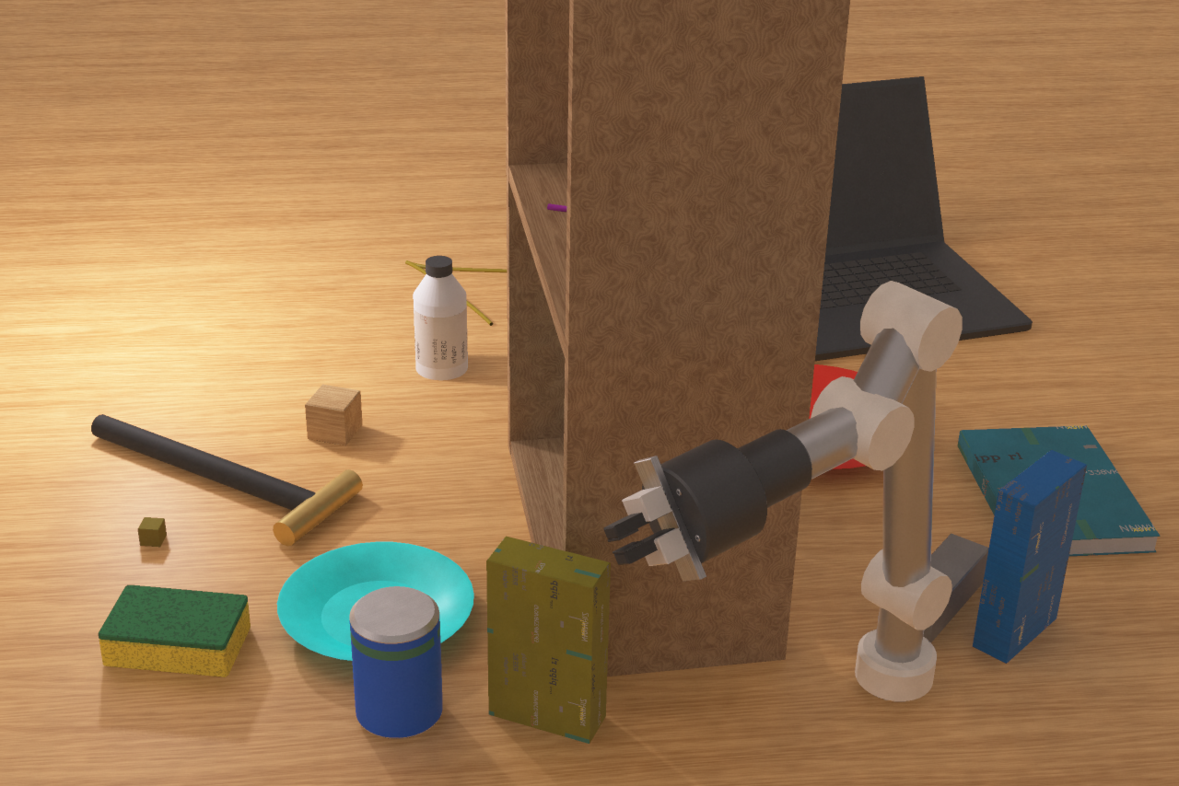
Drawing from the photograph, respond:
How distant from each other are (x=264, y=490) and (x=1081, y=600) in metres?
0.805

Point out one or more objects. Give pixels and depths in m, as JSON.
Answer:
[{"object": "sponge", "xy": [175, 630], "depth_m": 1.497}, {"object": "bottle", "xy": [440, 322], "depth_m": 1.915}]

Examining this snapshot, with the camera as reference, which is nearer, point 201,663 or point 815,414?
point 815,414

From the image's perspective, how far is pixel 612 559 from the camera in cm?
144.6

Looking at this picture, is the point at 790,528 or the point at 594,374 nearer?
the point at 594,374

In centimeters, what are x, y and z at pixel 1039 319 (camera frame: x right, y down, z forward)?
(55.4, -9.0, 210.8)

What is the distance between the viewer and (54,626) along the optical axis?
155.7 centimetres

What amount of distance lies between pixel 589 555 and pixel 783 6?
487 mm

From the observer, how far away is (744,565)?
1.474m

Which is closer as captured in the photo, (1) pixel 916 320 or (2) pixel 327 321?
(1) pixel 916 320

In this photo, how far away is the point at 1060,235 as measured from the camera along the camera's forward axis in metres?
2.321

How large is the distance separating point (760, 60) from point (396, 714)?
0.608m

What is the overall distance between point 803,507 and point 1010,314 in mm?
505

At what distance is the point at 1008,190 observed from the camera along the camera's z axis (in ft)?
8.025

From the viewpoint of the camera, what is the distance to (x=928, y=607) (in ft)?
4.742

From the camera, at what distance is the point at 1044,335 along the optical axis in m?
2.073

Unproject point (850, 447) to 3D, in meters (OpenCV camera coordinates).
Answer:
(0.190, 0.040, 1.245)

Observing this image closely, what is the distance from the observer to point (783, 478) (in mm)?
1207
